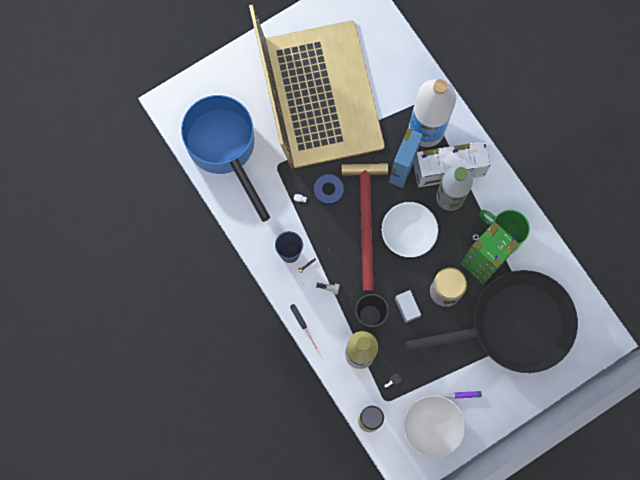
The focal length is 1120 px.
> i need the depth for the block at (407, 306)
In centimeters, please.
260 centimetres
> i need the depth for the surface at (504, 233)
In centimeters, please.
246 centimetres
> i need the depth for the box at (405, 158)
In centimeters, please.
253 centimetres
> i need the depth for the pot at (222, 140)
In centimeters, please.
272 centimetres
> i need the depth for the can at (448, 287)
In centimeters, please.
254 centimetres
> i need the depth for the surface at (276, 4)
In centimeters, please.
351 centimetres
> What's the depth of the surface at (518, 340) in this frame? In centimeters, please.
262 centimetres
